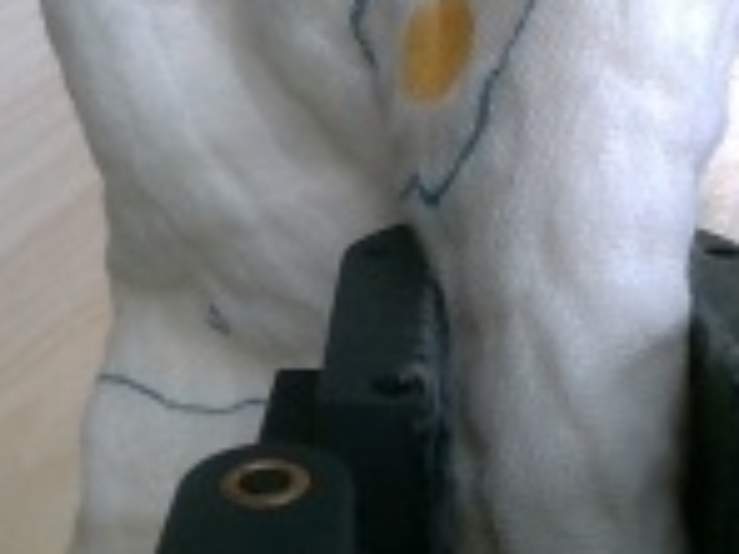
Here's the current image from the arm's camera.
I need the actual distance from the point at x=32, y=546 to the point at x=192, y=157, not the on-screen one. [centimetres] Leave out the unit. 17.9
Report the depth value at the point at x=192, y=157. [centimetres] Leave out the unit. 11.1
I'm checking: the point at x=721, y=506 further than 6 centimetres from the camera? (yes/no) Yes.
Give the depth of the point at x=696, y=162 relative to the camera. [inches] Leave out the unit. 3.4
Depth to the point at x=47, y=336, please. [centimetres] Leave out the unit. 27.4
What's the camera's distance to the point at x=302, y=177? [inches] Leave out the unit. 4.3
